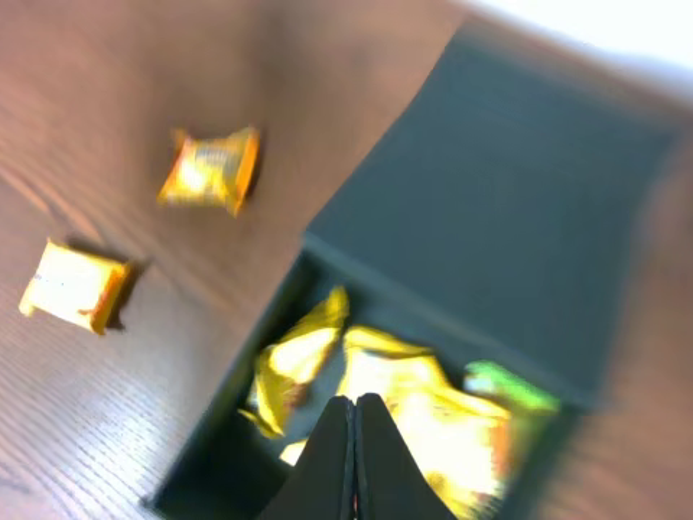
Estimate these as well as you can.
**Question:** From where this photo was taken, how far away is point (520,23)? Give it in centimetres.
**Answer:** 40.7 cm.

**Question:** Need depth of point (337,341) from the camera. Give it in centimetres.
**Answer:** 35.6 cm.

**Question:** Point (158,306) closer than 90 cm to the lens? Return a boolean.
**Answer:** True

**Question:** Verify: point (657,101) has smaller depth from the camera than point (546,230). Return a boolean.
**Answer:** False

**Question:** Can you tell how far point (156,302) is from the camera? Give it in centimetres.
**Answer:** 37.6 cm.

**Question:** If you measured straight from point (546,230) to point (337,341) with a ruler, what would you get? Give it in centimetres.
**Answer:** 17.2 cm.

